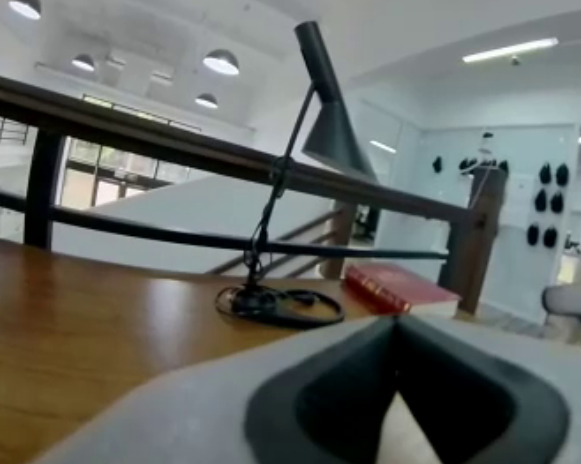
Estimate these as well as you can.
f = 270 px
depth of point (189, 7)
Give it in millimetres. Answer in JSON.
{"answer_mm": 4161}
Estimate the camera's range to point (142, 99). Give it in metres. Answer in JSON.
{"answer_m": 5.995}
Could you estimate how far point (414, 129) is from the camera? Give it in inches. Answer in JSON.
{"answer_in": 154.6}
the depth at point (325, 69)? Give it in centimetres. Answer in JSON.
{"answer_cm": 42.1}
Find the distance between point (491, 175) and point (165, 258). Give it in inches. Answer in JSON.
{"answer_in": 88.4}
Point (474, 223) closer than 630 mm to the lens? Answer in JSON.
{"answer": false}
